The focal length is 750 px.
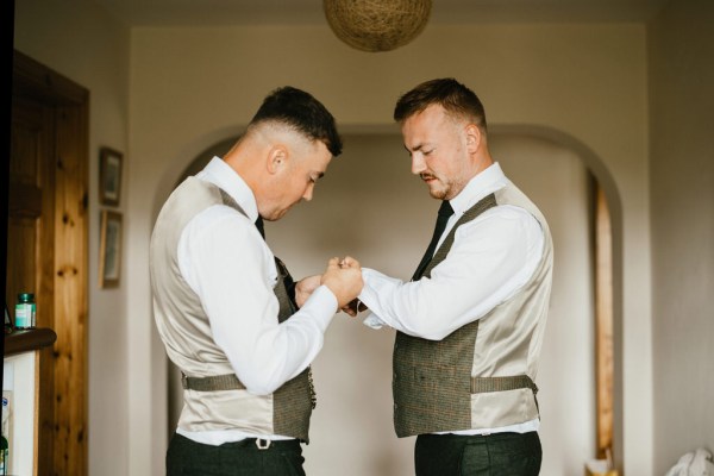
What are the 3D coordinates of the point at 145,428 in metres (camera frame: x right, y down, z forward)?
(-1.05, 0.95, 3.75)

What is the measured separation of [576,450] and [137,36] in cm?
359

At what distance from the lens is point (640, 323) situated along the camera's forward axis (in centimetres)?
372

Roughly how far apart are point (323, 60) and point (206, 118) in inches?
26.0

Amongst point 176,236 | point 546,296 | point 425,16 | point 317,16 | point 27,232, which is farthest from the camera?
point 317,16

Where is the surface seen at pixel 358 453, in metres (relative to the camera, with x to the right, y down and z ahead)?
(0.01, 1.37, 4.77)

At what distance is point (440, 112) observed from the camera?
1902mm

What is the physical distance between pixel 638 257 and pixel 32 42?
289 centimetres

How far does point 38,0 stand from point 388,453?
129 inches

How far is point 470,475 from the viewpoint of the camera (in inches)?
68.5

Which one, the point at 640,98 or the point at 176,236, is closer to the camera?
the point at 176,236

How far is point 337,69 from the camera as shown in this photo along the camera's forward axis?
379 centimetres

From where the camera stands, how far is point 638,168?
148 inches

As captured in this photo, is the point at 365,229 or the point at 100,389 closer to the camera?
the point at 100,389

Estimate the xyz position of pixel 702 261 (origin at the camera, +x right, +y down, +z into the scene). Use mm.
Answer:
(1370, 92, 2977)

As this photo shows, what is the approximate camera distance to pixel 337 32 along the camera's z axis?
2576 mm

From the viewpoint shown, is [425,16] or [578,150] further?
[578,150]

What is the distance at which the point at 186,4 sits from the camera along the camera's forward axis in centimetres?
348

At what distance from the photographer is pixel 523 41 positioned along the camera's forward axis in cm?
379

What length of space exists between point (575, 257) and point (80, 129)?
10.1ft

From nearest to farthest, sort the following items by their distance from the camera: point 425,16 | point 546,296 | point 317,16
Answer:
point 546,296
point 425,16
point 317,16

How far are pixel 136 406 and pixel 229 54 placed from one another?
72.2 inches

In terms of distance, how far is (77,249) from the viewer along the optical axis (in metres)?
3.19
